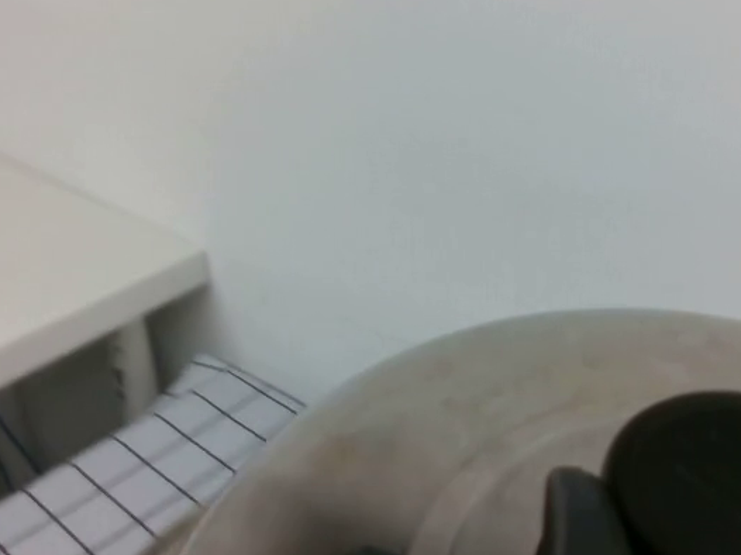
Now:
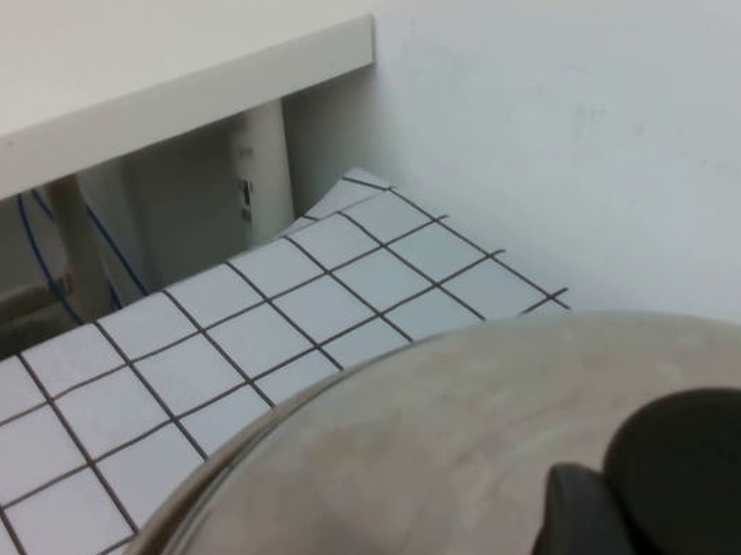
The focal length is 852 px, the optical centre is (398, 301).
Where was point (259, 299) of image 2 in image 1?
[140, 462]
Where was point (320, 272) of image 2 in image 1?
[183, 439]
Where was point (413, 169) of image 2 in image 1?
[244, 351]
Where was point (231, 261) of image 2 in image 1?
[114, 434]
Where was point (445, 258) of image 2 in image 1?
[272, 421]
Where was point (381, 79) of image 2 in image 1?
[215, 292]
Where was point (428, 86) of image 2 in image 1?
[249, 298]
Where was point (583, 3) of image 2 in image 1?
[335, 257]
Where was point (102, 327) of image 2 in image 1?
[29, 497]
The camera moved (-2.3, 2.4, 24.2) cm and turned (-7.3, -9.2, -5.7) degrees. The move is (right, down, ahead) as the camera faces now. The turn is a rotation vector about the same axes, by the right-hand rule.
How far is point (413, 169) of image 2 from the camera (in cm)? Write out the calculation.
Same point in image 1: (244, 351)
Lens distortion: small
Corrected for the turn = (244, 351) rotated by (7.3, 9.2, 5.7) degrees = (384, 234)
Parallax in y = 234 - 169 = 65 px
Pixels from centre = 234 - 301 = -67 px
Depth = (focal length * move down - pixels from centre * move ahead) / parallax = (852 * 2.4 - (-67) * 24.2) / 65 = (2044.8 - (-1621.4)) / 65 = 3666.2 / 65 = 56.4 cm
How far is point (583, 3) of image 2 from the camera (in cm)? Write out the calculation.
Same point in image 1: (335, 257)
Lens distortion: small
Corrected for the turn = (335, 257) rotated by (7.3, 9.2, 5.7) degrees = (482, 147)
Parallax in y = 147 - 3 = 144 px
Pixels from centre = 147 - 301 = -154 px
Depth = (focal length * move down - pixels from centre * move ahead) / parallax = (852 * 2.4 - (-154) * 24.2) / 144 = (2044.8 - (-3726.8)) / 144 = 5771.6 / 144 = 40.1 cm
